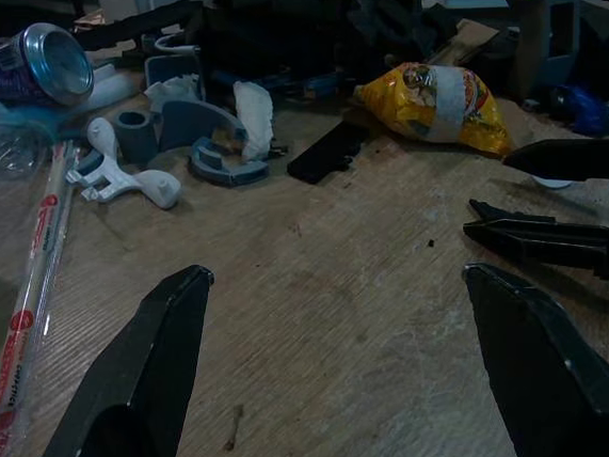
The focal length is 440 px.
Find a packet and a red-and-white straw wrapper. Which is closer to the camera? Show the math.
Packet: pixel (434, 105), depth ≈ 32.5 cm
Red-and-white straw wrapper: pixel (35, 245), depth ≈ 24.2 cm
Depths: 24.2 < 32.5
Closer to the camera: red-and-white straw wrapper
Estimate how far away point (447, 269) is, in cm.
24.1
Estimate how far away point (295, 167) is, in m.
0.315
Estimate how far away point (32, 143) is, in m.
0.314
